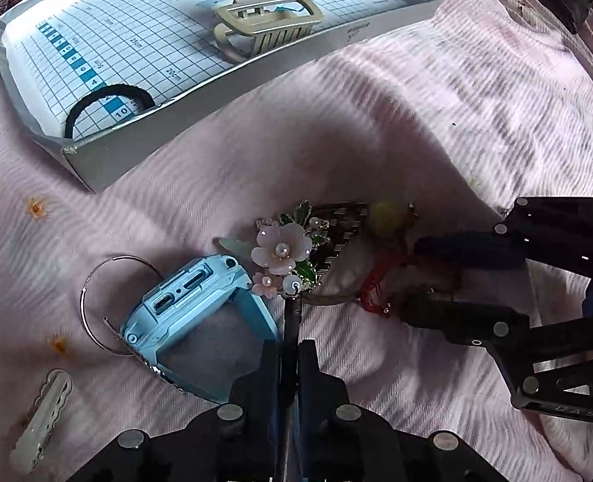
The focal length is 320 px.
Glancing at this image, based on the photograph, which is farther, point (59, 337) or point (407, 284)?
point (407, 284)

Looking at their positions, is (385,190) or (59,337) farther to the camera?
(385,190)

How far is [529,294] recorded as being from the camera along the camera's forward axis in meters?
0.132

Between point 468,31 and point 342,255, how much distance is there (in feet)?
0.999

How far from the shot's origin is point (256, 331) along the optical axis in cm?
13.0

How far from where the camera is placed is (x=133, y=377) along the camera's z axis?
0.114 metres

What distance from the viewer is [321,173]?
0.523 ft

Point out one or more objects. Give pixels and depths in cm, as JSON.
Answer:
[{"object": "pink bedspread", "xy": [387, 125], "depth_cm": 17.4}, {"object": "flower hairpin", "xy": [283, 250], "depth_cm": 12.9}, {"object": "blue watch", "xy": [190, 312], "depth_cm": 10.7}]

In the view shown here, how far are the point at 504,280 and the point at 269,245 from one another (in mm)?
121

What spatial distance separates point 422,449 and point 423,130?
0.522 feet

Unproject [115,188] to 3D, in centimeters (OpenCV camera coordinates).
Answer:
(-8.7, -2.7, 13.5)

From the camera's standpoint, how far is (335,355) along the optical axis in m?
0.130

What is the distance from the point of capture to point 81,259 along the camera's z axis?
0.121m

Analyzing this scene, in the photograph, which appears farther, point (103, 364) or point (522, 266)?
point (522, 266)

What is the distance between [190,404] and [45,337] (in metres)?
0.072

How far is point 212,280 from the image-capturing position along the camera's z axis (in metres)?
0.114

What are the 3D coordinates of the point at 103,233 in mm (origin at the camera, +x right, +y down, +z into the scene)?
(-89, -5, 128)

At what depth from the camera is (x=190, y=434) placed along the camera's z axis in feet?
0.213
